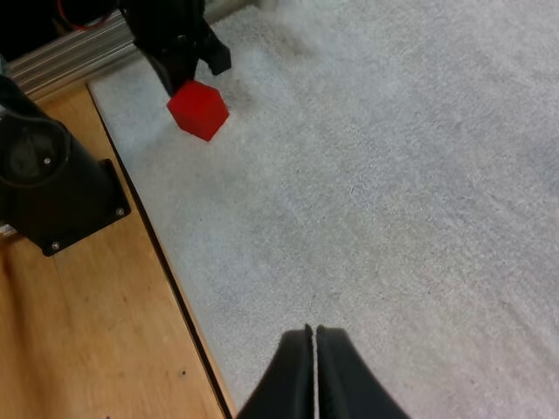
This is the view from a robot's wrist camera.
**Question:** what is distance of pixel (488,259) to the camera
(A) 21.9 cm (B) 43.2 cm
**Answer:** (B) 43.2 cm

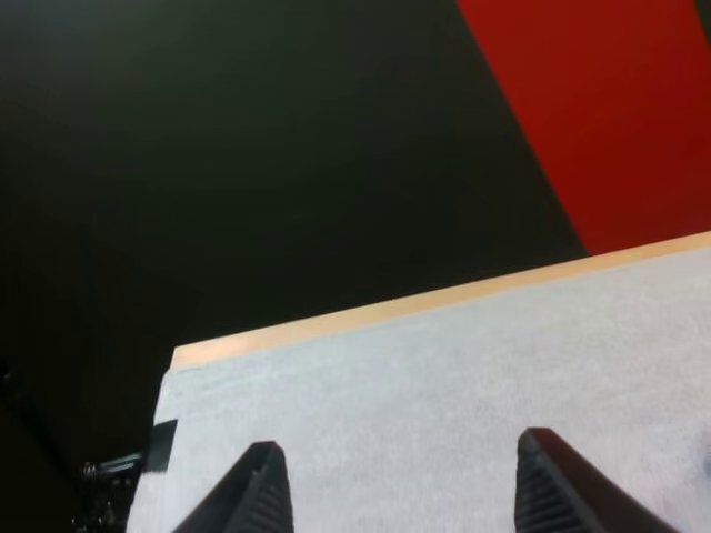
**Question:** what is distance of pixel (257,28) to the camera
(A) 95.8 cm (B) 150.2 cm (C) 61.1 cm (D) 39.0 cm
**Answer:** (A) 95.8 cm

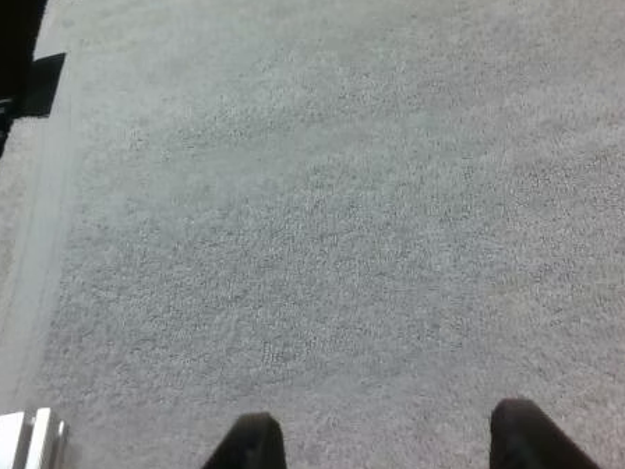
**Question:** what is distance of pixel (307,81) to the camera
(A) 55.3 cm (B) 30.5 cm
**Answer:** (A) 55.3 cm

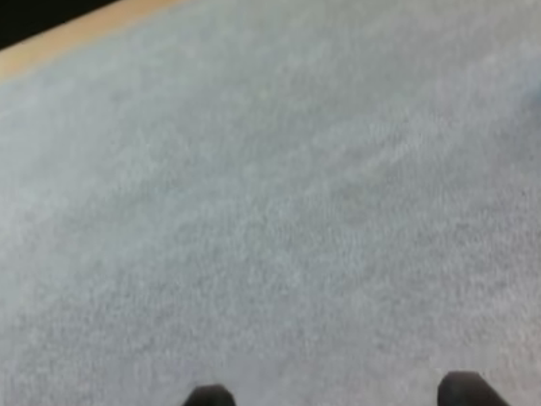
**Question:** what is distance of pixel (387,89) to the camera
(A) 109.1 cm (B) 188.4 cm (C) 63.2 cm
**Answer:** (C) 63.2 cm

